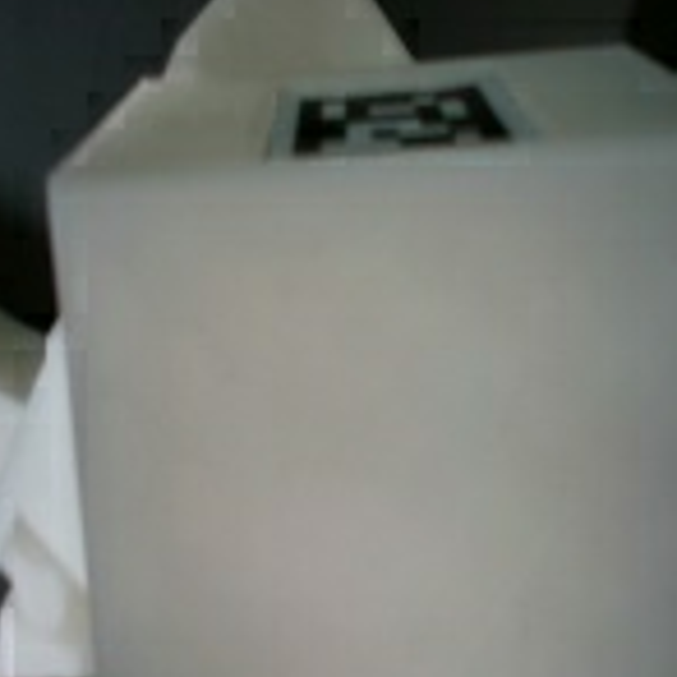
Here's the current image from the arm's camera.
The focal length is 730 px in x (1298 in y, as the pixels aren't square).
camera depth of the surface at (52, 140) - 9.0 inches
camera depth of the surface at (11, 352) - 9.0 inches
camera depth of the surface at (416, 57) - 8.8 inches
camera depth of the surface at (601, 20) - 8.7 inches
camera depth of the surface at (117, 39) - 8.8 inches
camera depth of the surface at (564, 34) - 8.7 inches
